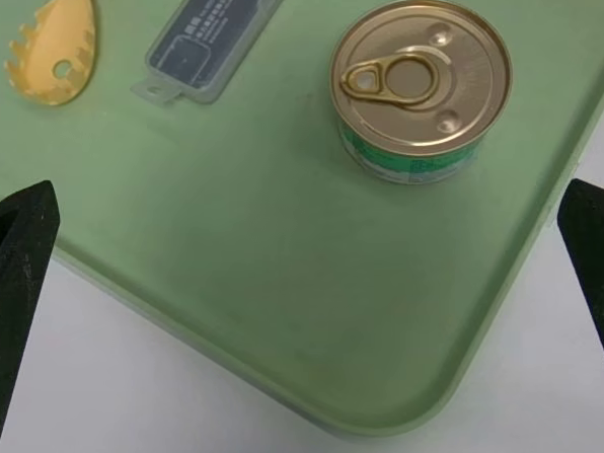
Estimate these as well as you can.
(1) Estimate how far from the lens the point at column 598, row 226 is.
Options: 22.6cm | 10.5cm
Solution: 10.5cm
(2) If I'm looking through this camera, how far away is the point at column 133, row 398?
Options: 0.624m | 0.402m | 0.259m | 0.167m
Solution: 0.259m
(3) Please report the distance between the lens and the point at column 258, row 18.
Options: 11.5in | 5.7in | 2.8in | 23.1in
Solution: 11.5in
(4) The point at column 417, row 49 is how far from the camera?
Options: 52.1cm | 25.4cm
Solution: 25.4cm
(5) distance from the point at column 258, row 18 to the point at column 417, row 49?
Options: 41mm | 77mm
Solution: 77mm
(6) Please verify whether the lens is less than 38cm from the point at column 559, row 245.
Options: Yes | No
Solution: Yes
